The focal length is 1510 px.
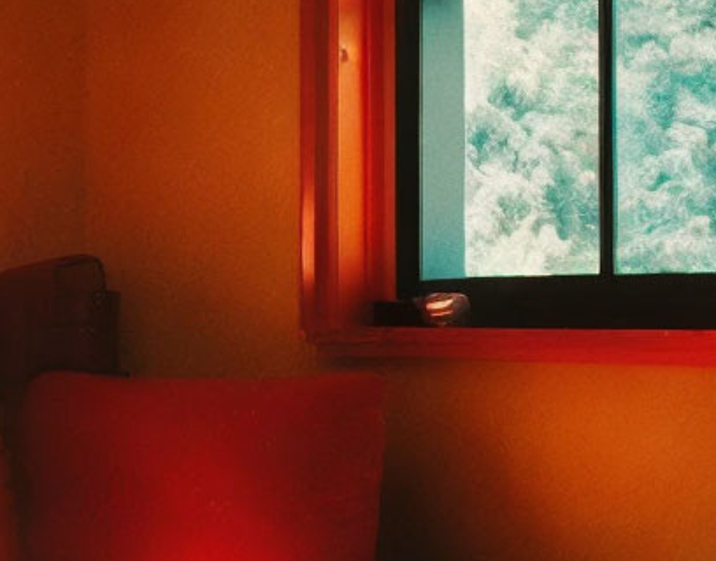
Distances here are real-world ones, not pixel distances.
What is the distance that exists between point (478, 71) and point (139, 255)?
40.2 inches

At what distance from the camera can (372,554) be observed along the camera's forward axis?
2978 millimetres

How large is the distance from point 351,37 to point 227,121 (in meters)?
0.40

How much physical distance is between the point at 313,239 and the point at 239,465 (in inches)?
25.5

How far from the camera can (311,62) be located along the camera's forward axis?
3403 millimetres

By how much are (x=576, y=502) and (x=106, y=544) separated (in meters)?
0.95

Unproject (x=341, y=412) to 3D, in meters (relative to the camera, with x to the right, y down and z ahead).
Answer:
(-0.03, 0.26, 2.99)

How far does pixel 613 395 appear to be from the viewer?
3003 mm

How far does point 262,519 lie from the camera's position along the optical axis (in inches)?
115

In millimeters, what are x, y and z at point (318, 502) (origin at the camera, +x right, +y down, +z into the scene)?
(-78, 430, 2938)

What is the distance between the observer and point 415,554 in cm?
329

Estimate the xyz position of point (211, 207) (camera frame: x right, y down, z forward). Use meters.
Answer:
(-0.36, -0.18, 3.66)

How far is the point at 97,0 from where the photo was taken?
390cm

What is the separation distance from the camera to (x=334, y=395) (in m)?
3.00

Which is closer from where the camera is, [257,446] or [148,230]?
[257,446]

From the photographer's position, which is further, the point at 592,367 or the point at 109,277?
the point at 109,277

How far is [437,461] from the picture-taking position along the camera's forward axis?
326cm

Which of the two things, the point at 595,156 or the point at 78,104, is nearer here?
the point at 595,156

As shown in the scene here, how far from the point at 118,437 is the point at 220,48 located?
107cm

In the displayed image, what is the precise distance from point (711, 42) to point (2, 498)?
1717 mm

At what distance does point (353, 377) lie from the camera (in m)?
3.04
